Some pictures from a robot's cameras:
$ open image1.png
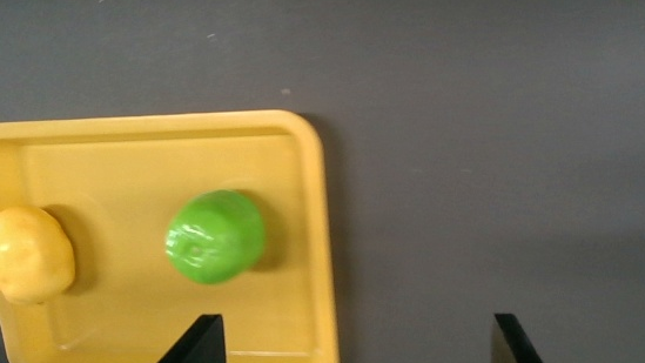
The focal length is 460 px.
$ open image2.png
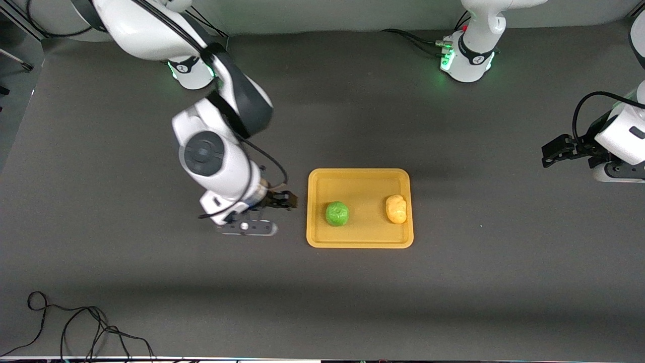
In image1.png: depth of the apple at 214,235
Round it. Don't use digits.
Thirty-five centimetres.
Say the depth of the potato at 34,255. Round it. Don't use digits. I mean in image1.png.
Thirty-nine centimetres.
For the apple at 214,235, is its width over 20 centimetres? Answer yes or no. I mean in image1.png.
No.
